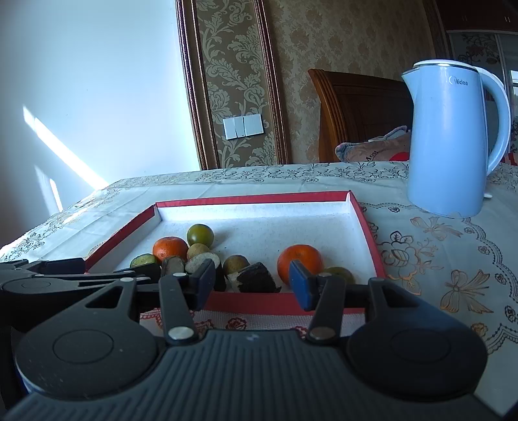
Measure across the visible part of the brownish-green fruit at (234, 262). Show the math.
Real span ≈ 2.5 cm
Opposite edges: (223, 270), (245, 257)
Apparent span = √((245 − 223)² + (270 − 257)²) = 26 px
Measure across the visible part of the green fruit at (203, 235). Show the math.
Real span ≈ 3.3 cm
Opposite edges: (187, 234), (213, 236)
Apparent span = √((213 − 187)² + (236 − 234)²) = 26 px
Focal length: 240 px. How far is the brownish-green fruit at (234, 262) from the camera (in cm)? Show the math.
Depth = focal length × real span ÷ apparent span = 240 × 2.5 ÷ 26 = 23.1 cm
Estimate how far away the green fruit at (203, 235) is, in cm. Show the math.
Depth = focal length × real span ÷ apparent span = 240 × 3.3 ÷ 26 = 30.5 cm
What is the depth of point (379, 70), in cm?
133.0
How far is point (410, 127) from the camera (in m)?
1.418
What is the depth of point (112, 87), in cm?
78.8
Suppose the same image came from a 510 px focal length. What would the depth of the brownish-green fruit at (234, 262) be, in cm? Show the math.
Depth = focal length × real span ÷ apparent span = 510 × 2.5 ÷ 26 = 49.0 cm
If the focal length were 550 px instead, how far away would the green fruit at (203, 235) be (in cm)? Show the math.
Depth = focal length × real span ÷ apparent span = 550 × 3.3 ÷ 26 = 69.8 cm
